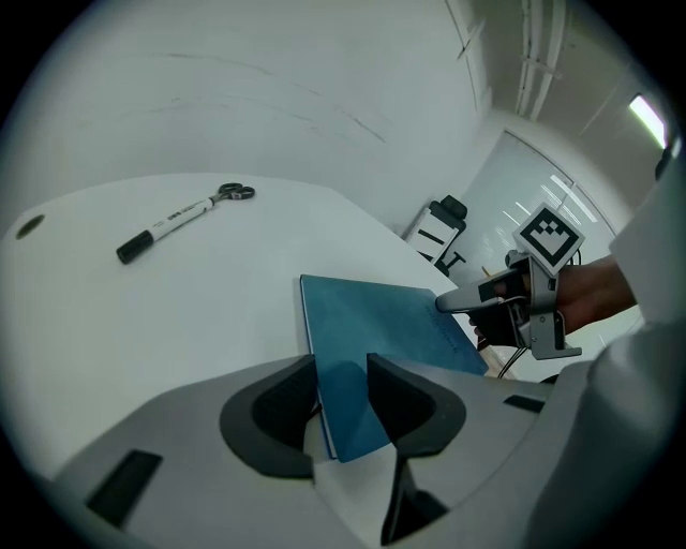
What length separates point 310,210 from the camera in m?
0.32

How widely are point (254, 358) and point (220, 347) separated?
25 mm

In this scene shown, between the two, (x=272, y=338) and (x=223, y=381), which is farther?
(x=272, y=338)

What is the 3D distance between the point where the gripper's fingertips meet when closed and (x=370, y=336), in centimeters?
3.2

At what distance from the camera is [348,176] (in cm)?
81.0

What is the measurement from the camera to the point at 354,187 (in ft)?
2.94

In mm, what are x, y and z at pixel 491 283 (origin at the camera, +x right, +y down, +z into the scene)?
(163, 9, 140)

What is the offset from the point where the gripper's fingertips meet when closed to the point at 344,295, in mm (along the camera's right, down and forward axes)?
(-5, -34, 46)

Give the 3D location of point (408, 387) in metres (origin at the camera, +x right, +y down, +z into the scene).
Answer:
(0.033, 0.055, 0.066)

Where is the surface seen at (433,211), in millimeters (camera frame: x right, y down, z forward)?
(1112, -771, 1739)

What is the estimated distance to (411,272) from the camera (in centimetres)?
29.9

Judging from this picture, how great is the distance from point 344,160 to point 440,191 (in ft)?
5.55

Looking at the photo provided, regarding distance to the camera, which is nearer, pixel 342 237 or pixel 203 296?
pixel 203 296

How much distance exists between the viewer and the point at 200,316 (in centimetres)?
9.7

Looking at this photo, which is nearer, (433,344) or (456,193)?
(433,344)

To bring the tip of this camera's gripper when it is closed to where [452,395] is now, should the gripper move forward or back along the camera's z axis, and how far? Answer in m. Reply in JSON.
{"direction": "back", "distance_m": 0.059}

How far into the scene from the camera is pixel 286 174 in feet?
1.94

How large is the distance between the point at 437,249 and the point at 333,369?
114.5cm

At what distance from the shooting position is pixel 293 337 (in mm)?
121

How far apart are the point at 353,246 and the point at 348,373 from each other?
20.7 centimetres

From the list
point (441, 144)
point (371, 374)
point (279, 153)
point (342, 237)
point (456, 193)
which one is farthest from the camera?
point (456, 193)

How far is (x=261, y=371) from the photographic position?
78 mm

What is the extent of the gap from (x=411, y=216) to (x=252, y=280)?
75.34 inches

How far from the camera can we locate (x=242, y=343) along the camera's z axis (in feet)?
0.33

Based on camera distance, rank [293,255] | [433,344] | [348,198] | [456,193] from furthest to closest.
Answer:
[456,193]
[348,198]
[293,255]
[433,344]

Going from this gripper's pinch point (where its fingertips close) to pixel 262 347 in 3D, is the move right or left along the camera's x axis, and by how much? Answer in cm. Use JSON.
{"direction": "left", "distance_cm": 6.5}
